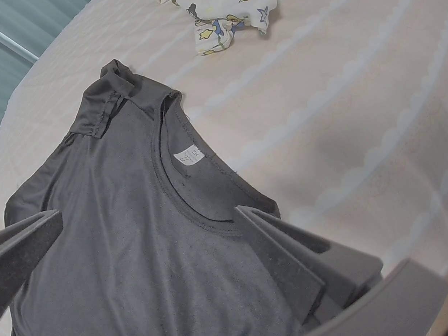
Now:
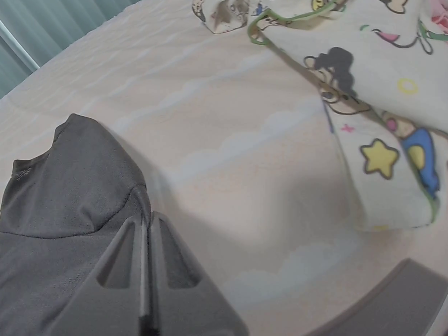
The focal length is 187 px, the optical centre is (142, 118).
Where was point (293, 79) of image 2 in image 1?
[187, 18]
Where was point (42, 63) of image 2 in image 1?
[41, 52]
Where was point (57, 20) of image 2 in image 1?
[43, 13]
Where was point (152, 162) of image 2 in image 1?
[138, 63]
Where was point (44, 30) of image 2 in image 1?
[33, 24]
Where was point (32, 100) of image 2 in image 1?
[53, 75]
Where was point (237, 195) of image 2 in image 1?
[165, 60]
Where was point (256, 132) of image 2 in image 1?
[171, 41]
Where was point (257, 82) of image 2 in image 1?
[174, 24]
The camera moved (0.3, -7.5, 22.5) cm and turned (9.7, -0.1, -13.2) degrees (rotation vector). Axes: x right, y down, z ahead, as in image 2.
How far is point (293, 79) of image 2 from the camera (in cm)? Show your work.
Same point in image 1: (187, 18)
Lens distortion: too large to triangulate
Estimated depth: about 11.9 cm
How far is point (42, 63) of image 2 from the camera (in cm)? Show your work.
Same point in image 1: (41, 52)
Lens distortion: too large to triangulate
Estimated depth: about 131.8 cm
